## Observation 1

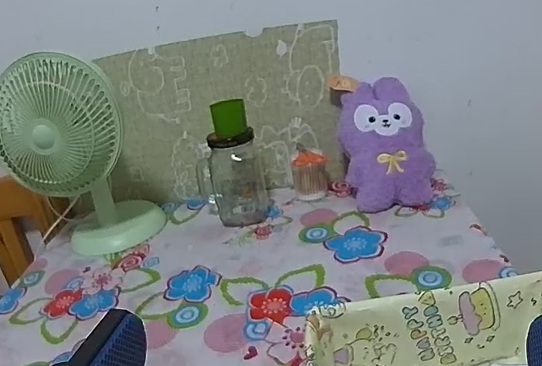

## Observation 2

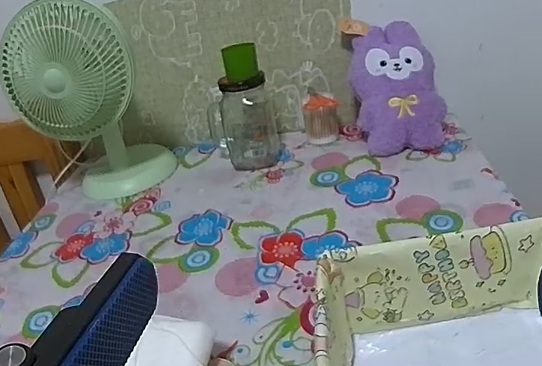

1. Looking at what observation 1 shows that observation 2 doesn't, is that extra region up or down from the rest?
up
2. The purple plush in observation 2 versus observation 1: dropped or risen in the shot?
risen
